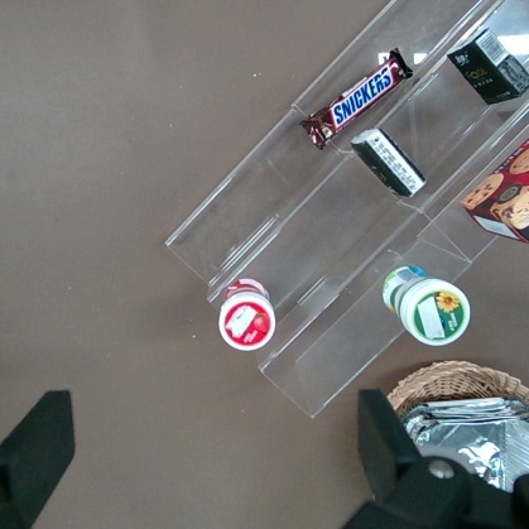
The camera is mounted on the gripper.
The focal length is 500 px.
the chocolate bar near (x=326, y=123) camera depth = 51.8 centimeters
